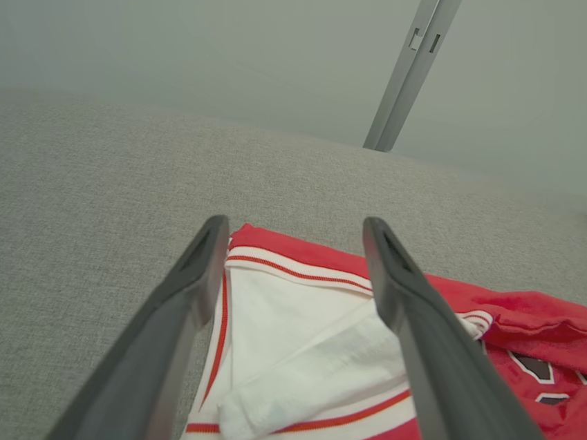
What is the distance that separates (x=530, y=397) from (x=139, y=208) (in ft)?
0.970

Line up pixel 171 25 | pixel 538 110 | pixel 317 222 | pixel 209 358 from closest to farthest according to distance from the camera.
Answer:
pixel 209 358 → pixel 317 222 → pixel 171 25 → pixel 538 110

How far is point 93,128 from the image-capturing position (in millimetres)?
333

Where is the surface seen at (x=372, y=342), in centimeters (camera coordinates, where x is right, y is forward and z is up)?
(4.2, 18.5, -6.6)

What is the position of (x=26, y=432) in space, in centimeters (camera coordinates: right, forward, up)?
(-12.0, 14.4, -9.6)

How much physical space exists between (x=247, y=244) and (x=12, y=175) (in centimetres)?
20.1

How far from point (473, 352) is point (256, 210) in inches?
9.27

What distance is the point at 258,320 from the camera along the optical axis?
0.194 meters

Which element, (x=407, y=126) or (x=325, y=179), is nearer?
(x=325, y=179)

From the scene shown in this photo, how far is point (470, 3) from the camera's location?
2.014ft

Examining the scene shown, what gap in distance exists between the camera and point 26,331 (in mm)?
172

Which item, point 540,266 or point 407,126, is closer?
point 540,266

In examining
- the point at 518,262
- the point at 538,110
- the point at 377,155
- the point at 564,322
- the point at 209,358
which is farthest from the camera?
the point at 538,110

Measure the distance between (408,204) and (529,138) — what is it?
63.9cm

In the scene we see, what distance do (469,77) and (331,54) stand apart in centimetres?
29.7

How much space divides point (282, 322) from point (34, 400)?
0.417 ft

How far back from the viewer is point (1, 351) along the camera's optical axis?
0.162 metres

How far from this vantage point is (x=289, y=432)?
160mm

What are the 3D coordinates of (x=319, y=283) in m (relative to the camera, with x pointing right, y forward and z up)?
(0.016, 0.215, -0.040)

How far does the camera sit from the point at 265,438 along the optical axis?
157 mm

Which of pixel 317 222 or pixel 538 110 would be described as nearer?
pixel 317 222

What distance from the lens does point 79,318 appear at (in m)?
0.184

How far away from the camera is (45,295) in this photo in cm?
18.8
